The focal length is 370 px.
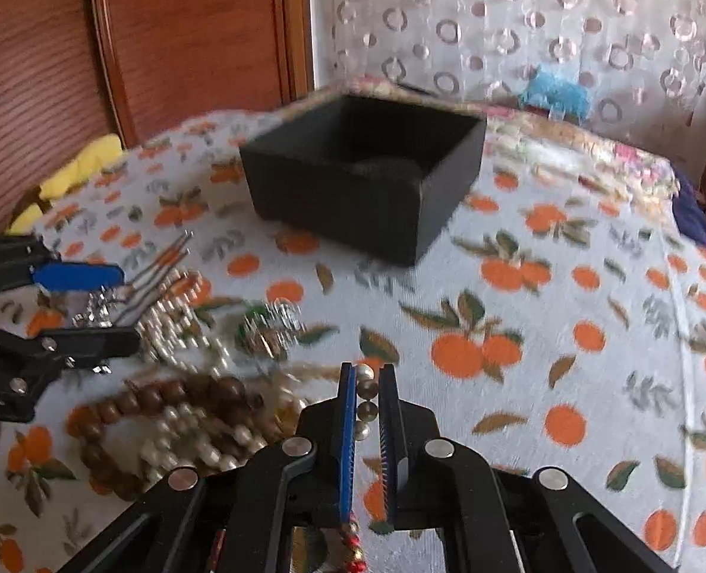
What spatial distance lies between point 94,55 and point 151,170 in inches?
27.25

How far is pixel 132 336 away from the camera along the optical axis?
6.06 inches

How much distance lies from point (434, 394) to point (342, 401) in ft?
0.23

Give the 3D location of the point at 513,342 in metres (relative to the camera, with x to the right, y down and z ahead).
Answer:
(0.081, 0.028, 0.170)

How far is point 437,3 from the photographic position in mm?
1516

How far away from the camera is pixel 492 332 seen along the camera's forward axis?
6.91 inches

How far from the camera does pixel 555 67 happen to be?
1.47 metres

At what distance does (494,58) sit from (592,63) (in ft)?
1.82

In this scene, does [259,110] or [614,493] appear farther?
[259,110]

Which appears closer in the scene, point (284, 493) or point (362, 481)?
point (284, 493)

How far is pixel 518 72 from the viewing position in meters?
1.59

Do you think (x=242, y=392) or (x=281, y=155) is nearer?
(x=242, y=392)

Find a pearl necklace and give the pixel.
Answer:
(366,396)

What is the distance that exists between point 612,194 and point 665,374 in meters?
0.92

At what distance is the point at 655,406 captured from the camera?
0.13 m

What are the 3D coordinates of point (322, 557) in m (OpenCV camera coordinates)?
(-0.012, 0.101, 0.108)

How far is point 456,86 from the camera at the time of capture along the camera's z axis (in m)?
1.82

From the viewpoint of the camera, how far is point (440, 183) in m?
0.19
